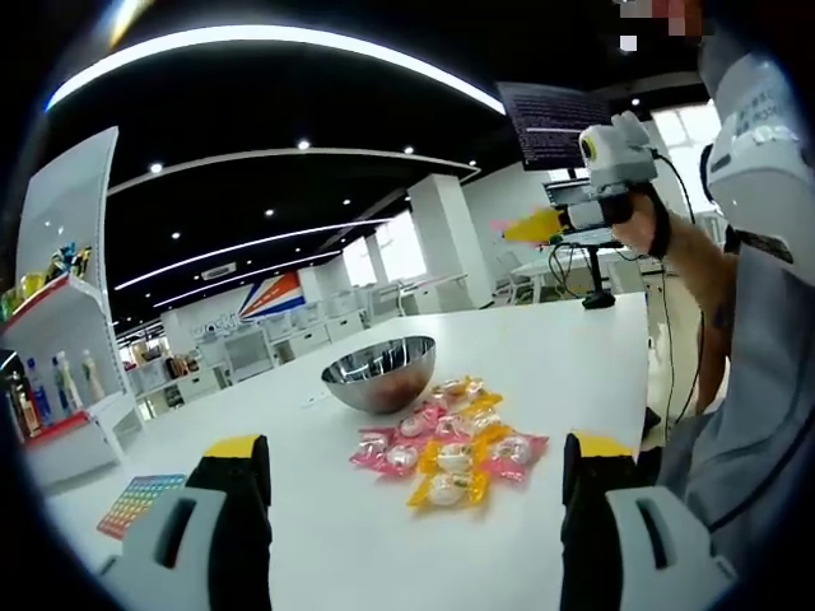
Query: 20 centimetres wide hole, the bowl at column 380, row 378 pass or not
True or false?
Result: true
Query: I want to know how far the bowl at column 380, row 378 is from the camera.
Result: 0.354 metres
